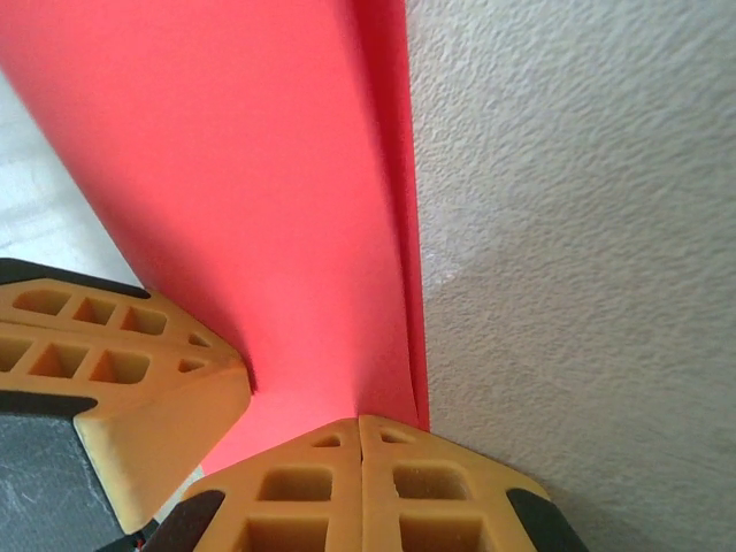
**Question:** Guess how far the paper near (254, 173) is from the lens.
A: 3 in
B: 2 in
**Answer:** A: 3 in

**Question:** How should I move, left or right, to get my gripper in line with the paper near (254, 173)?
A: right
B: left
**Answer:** B: left

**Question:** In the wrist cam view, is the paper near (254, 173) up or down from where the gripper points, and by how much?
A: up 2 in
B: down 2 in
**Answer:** A: up 2 in

